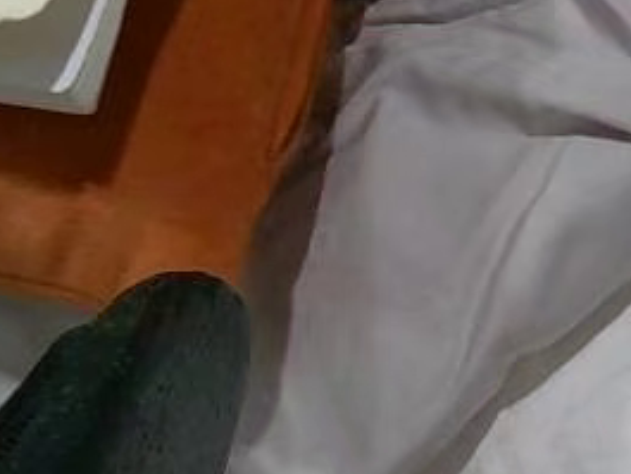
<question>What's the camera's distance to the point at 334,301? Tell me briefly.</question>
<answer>Measured from the camera, the point at 334,301 is 28.6 centimetres away.</answer>
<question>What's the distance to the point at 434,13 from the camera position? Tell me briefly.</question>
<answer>Measured from the camera, the point at 434,13 is 31.4 centimetres away.</answer>
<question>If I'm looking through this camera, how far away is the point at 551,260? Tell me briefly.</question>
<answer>The distance from the camera to the point at 551,260 is 27.3 centimetres.</answer>
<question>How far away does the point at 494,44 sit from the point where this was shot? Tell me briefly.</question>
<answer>The camera is separated from the point at 494,44 by 29.8 centimetres.</answer>
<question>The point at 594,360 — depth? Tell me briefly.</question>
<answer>In this image, the depth of the point at 594,360 is roughly 30.0 centimetres.</answer>
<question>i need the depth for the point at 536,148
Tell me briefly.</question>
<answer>In this image, the depth of the point at 536,148 is roughly 28.0 centimetres.</answer>
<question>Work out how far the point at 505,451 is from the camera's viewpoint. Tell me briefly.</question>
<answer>Relative to the camera, the point at 505,451 sits at a depth of 29.9 centimetres.</answer>
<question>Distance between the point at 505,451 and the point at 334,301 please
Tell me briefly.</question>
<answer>As the crow flies, the point at 505,451 to the point at 334,301 is 7.4 centimetres.</answer>
